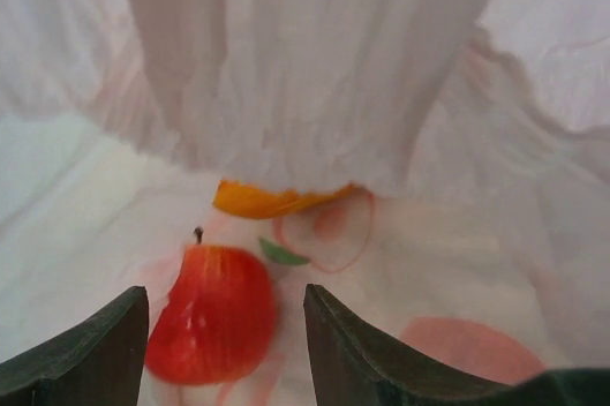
**What gripper opening do I need for the red apple?
a. 3.1 cm
b. 5.7 cm**
b

**please estimate depth for the orange fruit
a. 23.6 cm
b. 88.8 cm
c. 12.1 cm
d. 45.8 cm**
a

**Next, the distance between the orange fruit located at (276, 198) and the red apple located at (212, 314).
a. 6.9 cm
b. 31.7 cm
c. 14.8 cm**
a

**depth from camera for the red apple
a. 14.6 cm
b. 21.0 cm
c. 30.0 cm
d. 10.2 cm**
b

